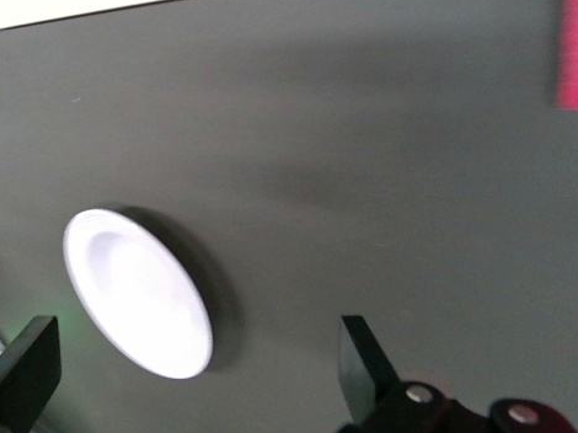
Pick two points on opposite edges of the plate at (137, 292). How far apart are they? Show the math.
True span ≈ 21.6 cm
Edge pixels: (80, 213), (195, 374)
Apparent span = sqrt((195 - 80)^2 + (374 - 213)^2) = 198 px
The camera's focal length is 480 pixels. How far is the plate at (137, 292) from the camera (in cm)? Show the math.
Distance = focal length * true span / apparent span = 480 * 21.6 / 198 = 52.4 cm
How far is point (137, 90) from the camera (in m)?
0.446
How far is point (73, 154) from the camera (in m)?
0.553
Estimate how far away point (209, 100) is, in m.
0.398
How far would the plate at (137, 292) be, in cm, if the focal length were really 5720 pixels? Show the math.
Distance = focal length * true span / apparent span = 5720 * 21.6 / 198 = 624.0 cm
